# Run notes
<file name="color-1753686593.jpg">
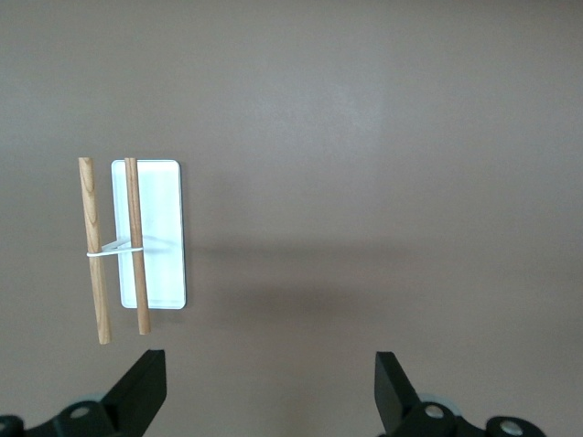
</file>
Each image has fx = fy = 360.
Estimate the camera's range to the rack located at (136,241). 0.463 metres
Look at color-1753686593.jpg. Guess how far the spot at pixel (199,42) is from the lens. 0.522 metres
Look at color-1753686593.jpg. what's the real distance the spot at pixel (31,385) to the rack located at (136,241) 0.398 metres
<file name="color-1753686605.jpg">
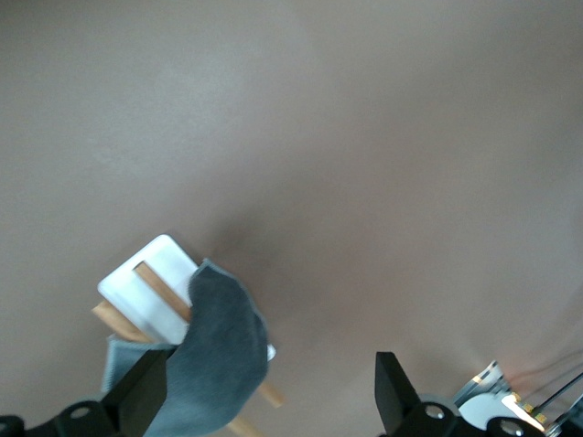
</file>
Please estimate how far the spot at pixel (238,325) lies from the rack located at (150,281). 0.115 metres
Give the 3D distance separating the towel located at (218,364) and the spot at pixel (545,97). 0.671 metres
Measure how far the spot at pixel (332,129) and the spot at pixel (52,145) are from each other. 0.345 metres
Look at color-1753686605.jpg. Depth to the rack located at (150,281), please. 0.357 metres
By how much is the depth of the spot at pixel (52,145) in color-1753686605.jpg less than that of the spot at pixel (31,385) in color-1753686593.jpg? 0.218 metres
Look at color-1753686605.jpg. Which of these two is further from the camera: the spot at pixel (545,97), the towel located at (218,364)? the spot at pixel (545,97)
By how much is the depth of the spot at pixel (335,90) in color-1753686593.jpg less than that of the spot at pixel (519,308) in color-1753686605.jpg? 0.145 metres
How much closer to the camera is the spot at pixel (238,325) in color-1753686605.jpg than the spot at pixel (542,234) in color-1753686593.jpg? 0.119 metres
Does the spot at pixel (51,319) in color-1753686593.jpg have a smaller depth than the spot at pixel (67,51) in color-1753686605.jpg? no
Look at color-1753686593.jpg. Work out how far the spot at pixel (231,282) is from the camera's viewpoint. 0.571 metres
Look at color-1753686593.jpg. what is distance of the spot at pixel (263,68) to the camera 0.521 metres
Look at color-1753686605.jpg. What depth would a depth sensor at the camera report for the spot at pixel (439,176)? 0.563 metres
